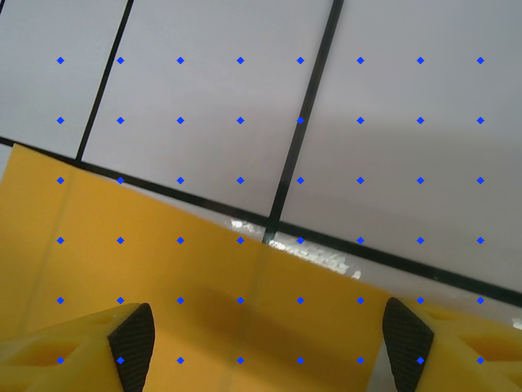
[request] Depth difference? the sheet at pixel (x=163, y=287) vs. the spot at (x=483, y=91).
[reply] approx. 1.1 inches
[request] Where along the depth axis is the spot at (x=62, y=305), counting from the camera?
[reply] approx. 5.5 inches
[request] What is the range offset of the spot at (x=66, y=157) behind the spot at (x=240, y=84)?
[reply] approx. 1.1 inches
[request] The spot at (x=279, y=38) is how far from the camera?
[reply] approx. 4.8 inches
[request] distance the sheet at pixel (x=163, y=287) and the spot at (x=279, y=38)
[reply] approx. 4.1 inches
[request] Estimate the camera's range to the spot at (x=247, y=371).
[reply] approx. 4.2 inches
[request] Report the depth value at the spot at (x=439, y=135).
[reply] approx. 3.8 inches
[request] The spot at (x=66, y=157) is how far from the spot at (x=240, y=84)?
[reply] approx. 3.6 inches
